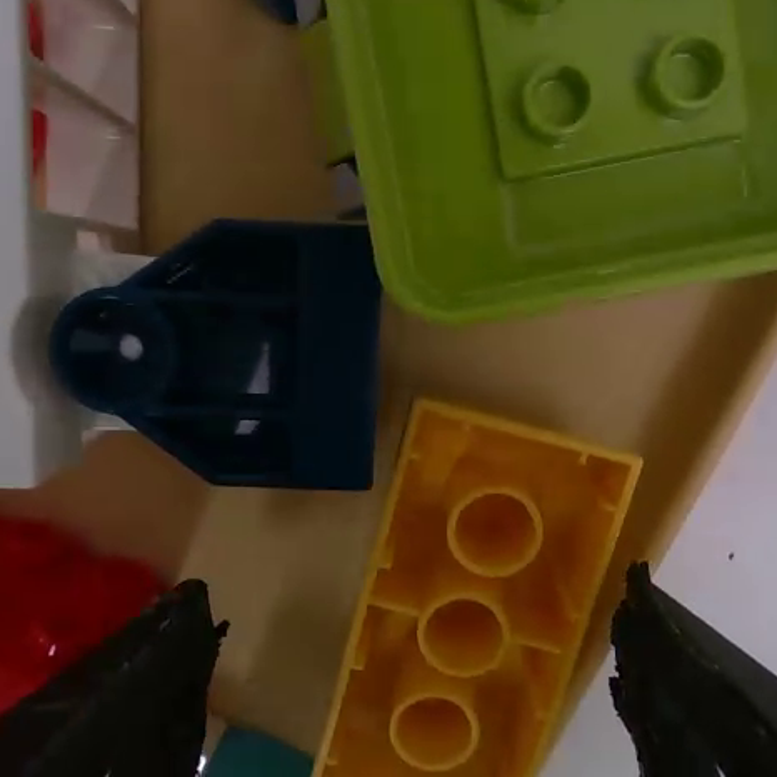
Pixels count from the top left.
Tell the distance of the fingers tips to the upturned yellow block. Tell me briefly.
The upturned yellow block is 0.3 in away.
